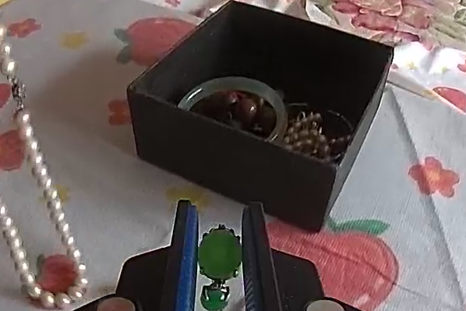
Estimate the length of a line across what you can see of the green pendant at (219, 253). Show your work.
Physical span: about 1.3 cm
Edge pixels: (219, 226), (219, 280)
Span in the image = 280 - 226 = 54 px
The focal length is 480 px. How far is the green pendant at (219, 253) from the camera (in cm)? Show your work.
Distance from the camera = focal length * physical span / span in the image = 480 * 1.3 / 54 = 11.6 cm
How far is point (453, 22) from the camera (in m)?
1.029
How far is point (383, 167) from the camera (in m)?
0.302
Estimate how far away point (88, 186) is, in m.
0.287
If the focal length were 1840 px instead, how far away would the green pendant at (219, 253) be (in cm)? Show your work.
Distance from the camera = focal length * physical span / span in the image = 1840 * 1.3 / 54 = 44.3 cm
